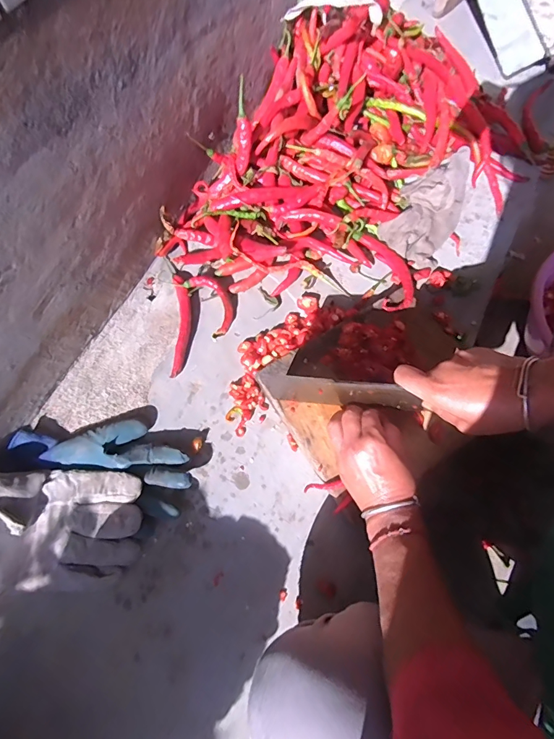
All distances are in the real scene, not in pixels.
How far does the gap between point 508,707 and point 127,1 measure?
66.0 centimetres

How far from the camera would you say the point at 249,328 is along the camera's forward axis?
56.6 centimetres

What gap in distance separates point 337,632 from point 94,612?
266 mm

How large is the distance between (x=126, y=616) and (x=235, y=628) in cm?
11.8

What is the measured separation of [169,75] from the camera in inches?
19.17

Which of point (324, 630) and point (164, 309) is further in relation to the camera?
point (164, 309)

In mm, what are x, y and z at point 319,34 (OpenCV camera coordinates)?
(67, -532, 650)

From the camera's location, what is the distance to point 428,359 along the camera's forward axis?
0.52 metres

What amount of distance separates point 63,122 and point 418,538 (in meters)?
0.51

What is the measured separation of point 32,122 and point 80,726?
22.49 inches

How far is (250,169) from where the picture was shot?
615 millimetres

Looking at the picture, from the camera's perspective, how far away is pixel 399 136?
0.66 m

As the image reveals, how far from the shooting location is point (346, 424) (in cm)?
43.2

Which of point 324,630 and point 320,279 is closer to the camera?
point 324,630

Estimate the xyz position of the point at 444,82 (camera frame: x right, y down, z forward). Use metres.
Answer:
(0.282, -0.482, 0.686)

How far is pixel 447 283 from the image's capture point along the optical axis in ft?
1.93

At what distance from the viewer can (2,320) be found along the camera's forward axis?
0.42 metres

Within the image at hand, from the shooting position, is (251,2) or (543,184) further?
(543,184)

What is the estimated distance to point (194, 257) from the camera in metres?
0.60

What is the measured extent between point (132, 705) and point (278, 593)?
0.17m

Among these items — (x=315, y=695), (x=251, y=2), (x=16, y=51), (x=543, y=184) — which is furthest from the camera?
(x=543, y=184)

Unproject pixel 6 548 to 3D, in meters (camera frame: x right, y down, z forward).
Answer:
(-0.304, 0.200, 0.460)

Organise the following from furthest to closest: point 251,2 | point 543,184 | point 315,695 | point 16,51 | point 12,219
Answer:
point 543,184 > point 251,2 > point 12,219 > point 16,51 > point 315,695
